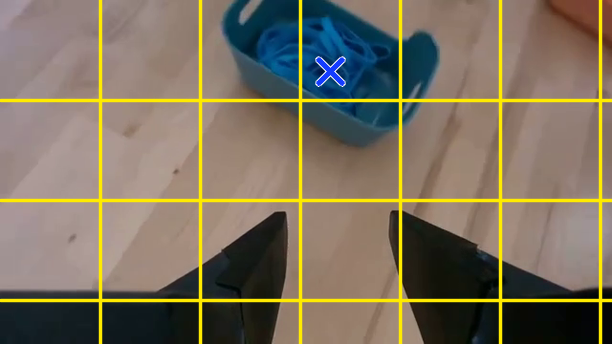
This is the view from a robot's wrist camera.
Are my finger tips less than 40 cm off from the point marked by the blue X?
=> yes
